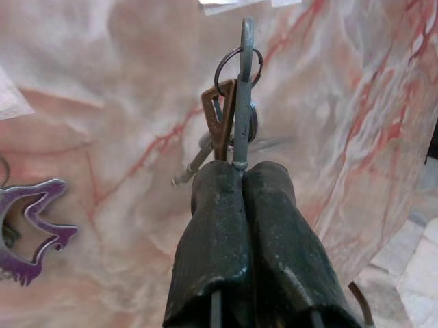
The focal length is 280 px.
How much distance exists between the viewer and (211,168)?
0.301 feet

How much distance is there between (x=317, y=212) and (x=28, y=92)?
1.216 feet

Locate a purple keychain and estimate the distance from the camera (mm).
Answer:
[36, 224], 179 mm

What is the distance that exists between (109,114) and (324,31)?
8.84 inches

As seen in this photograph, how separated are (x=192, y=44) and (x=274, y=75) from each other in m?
0.091

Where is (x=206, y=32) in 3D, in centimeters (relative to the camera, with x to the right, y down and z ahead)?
(-0.9, -9.9, 20.0)

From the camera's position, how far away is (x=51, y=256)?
0.636ft

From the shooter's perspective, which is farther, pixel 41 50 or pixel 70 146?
pixel 70 146

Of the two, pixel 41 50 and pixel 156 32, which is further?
pixel 156 32

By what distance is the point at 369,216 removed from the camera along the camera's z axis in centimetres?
53.5

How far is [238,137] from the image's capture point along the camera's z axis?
0.318 ft

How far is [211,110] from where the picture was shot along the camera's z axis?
11.4cm

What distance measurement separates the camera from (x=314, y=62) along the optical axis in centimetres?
28.0

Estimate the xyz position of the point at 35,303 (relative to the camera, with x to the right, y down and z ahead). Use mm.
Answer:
(-137, 102, 205)

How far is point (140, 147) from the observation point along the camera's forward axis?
0.675 feet

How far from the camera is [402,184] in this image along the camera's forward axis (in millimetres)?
591

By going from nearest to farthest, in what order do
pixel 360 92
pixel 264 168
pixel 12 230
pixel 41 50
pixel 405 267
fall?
pixel 264 168 → pixel 41 50 → pixel 12 230 → pixel 360 92 → pixel 405 267

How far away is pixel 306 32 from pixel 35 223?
0.897 feet
